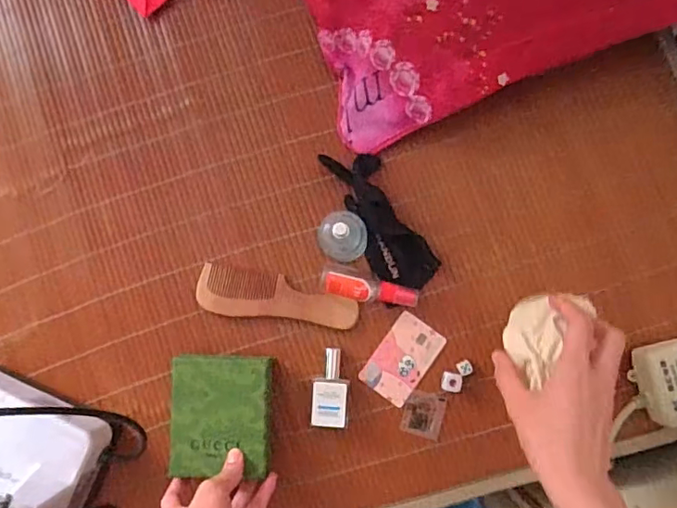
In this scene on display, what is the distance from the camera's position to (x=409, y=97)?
55.5 centimetres

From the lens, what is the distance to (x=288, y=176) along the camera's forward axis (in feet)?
1.974

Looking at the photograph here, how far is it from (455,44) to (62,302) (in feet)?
1.649

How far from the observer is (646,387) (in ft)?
1.749

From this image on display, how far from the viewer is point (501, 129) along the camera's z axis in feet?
1.913

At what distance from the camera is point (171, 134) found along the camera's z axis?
0.616 meters

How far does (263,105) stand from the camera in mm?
612

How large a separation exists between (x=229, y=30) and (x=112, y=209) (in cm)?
24.4

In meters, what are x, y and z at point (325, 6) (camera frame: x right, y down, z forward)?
(-0.014, -0.259, 0.568)

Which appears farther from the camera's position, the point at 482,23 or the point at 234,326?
the point at 234,326

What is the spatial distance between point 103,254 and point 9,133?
17.5 cm

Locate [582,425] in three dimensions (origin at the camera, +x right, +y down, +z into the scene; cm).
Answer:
(18.0, 12.7, 40.1)

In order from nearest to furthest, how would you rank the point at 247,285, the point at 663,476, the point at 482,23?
the point at 482,23, the point at 247,285, the point at 663,476

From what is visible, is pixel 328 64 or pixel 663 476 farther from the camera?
pixel 663 476

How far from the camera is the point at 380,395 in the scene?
563mm

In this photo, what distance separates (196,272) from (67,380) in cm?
18.9

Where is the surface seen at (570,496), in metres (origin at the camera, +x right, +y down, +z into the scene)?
(0.158, 0.164, 0.368)

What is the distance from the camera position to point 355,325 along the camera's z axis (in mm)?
574

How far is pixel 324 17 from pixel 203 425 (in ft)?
1.440

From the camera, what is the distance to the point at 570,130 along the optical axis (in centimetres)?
59.0

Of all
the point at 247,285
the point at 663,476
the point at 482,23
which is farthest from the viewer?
the point at 663,476

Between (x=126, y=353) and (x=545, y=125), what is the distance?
1.713 ft

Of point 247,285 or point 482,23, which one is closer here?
point 482,23
